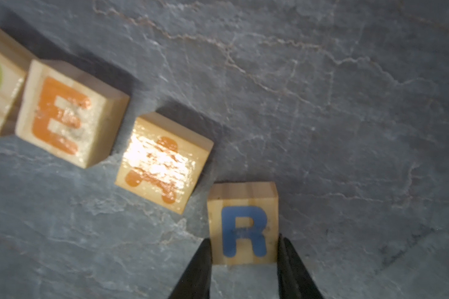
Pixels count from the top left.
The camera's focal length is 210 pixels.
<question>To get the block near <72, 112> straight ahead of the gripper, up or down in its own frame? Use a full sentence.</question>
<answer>For pointing at the block near <72, 112>, the required vertical shift in gripper coordinates is up.</answer>
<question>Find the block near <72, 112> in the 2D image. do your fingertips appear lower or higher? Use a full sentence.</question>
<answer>In the 2D image, the fingertips appear lower than the block near <72, 112>.</answer>
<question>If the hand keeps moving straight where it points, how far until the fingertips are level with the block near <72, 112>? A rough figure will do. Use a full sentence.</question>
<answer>For the fingertips to be even with the block near <72, 112>, the arm must advance 0.01 metres.</answer>
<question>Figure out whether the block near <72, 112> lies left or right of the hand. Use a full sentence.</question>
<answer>To center on the block near <72, 112>, the arm must translate left.</answer>
